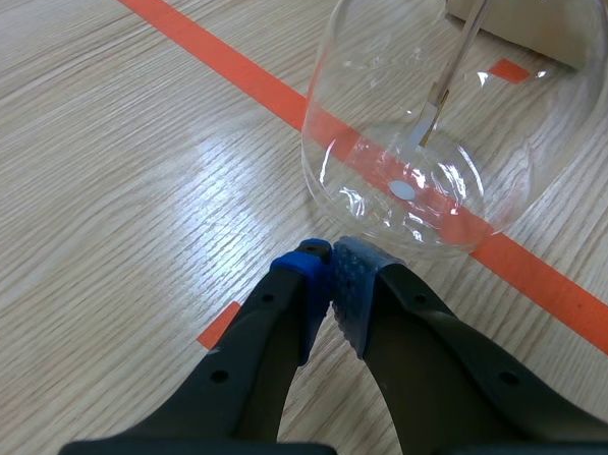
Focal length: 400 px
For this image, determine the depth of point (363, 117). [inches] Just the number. 8.1
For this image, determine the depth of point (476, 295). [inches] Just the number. 6.3
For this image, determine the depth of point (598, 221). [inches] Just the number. 7.2
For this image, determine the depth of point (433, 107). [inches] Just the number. 5.8
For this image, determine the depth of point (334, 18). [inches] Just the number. 9.8
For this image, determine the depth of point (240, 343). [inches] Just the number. 2.9
